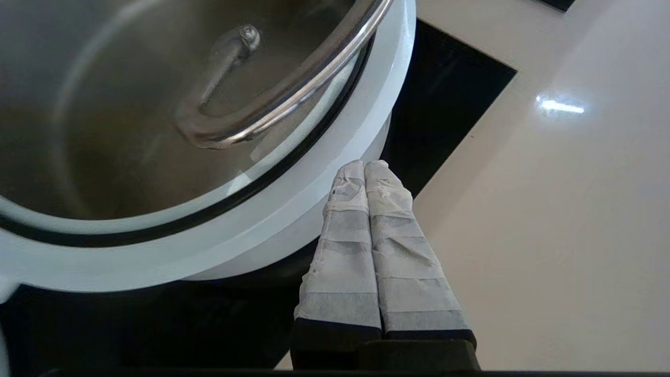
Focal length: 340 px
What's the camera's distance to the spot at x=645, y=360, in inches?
8.9
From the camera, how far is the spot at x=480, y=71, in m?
0.313
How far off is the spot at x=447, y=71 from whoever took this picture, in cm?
31.7
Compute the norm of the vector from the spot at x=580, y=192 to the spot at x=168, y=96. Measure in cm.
37.7
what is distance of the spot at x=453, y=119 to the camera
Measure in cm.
30.2
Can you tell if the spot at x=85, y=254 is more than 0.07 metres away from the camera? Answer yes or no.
yes
